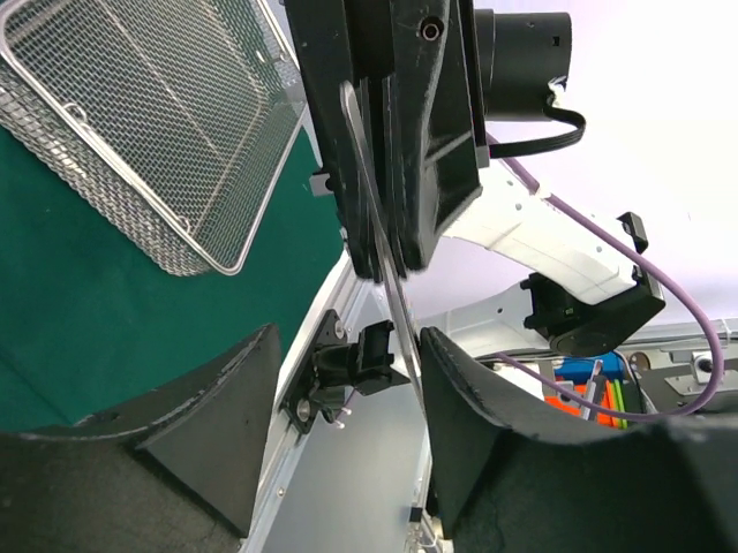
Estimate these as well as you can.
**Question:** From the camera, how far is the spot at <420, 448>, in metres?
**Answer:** That's 1.037m.

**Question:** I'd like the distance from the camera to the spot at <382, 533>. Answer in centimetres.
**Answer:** I'd say 79.0cm.

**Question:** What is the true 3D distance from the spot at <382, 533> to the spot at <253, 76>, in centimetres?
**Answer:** It's about 76.6cm.

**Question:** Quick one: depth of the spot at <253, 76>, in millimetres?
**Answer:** It's about 616mm away.

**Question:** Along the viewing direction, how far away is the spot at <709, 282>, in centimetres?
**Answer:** Close to 74.3cm.

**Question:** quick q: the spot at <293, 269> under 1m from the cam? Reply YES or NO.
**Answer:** YES

